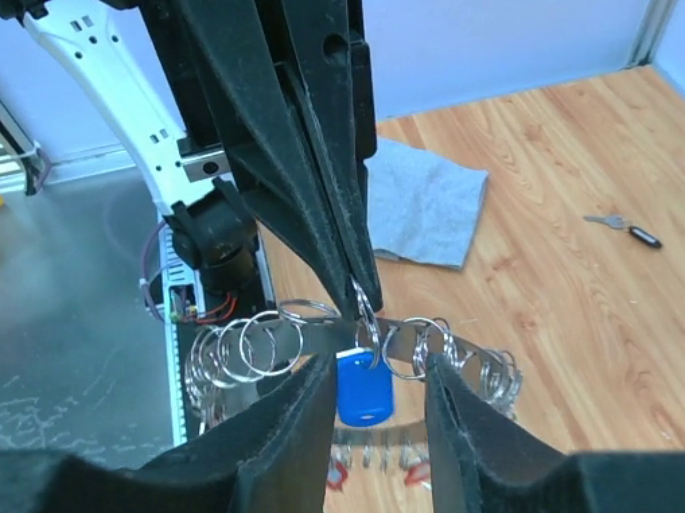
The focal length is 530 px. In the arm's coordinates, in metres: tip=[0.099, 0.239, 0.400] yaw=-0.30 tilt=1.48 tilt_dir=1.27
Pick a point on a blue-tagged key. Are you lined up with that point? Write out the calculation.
Blue-tagged key: pixel (366, 389)
Where the gripper would land if lowered straight down: (381, 408)
Offset right in the picture ≈ -0.006 m
Offset up in the picture ≈ 0.005 m
Picture right, in the arm's axes = (cos(yaw), sin(yaw)) = (cos(-0.30), sin(-0.30)) = (0.955, -0.296)
Picture up, in the arm's axes = (-sin(yaw), cos(yaw)) = (0.296, 0.955)
Move = offset right × picture right + offset up × picture up = -0.006 × (0.955, -0.296) + 0.005 × (0.296, 0.955) = (-0.004, 0.007) m
New position = tip + move = (0.099, 0.239) + (-0.004, 0.007) = (0.095, 0.246) m
Distance to move = √((-0.004)² + 0.007²) = 0.008 m
Lined up (within 0.02 m)? 0.008 < 0.02, so yes
